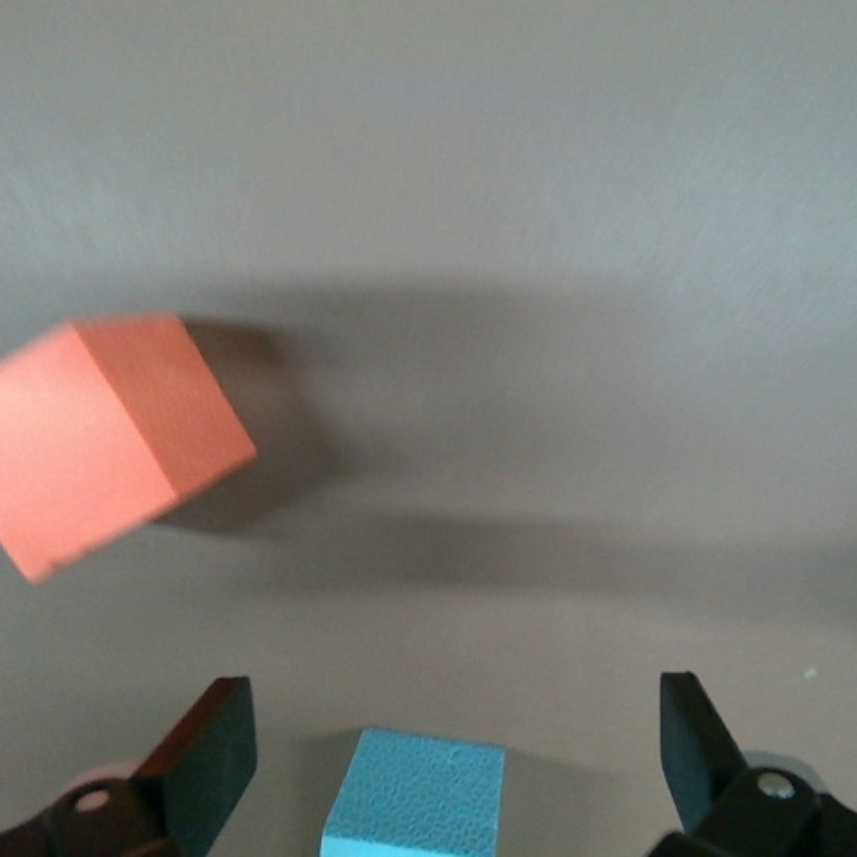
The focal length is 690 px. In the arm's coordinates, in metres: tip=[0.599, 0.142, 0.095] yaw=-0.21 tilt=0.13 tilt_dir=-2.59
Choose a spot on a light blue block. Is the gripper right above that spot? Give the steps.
Light blue block: at (415, 800)
Spot straight below the gripper: (498, 535)
Error right in the picture ≈ -0.028 m
Error up in the picture ≈ -0.091 m
Picture right, in the arm's axes = (cos(yaw), sin(yaw)) = (cos(-0.21), sin(-0.21)) = (0.978, -0.208)
Picture up, in the arm's axes = (-sin(yaw), cos(yaw)) = (0.208, 0.978)
Move = error right × picture right + error up × picture up = -0.028 × (0.978, -0.208) + (-0.091) × (0.208, 0.978) = (-0.046, -0.083) m
Target = tip + move = (0.599, 0.142) + (-0.046, -0.083) = (0.553, 0.059) m
Distance to move = √((-0.046)² + (-0.083)²) = 0.095 m
Lined up (within 0.02 m)? 0.095 ≥ 0.02, so no
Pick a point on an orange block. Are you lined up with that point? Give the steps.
Orange block: at (91, 438)
Spot straight below the gripper: (498, 535)
Error right in the picture ≈ -0.118 m
Error up in the picture ≈ 0.049 m
Picture right, in the arm's axes = (cos(yaw), sin(yaw)) = (cos(-0.21), sin(-0.21)) = (0.978, -0.208)
Picture up, in the arm's axes = (-sin(yaw), cos(yaw)) = (0.208, 0.978)
Move = error right × picture right + error up × picture up = -0.118 × (0.978, -0.208) + 0.049 × (0.208, 0.978) = (-0.105, 0.072) m
Target = tip + move = (0.599, 0.142) + (-0.105, 0.072) = (0.494, 0.214) m
Distance to move = √((-0.105)² + 0.072²) = 0.127 m
Lined up (within 0.02 m)? 0.127 ≥ 0.02, so no
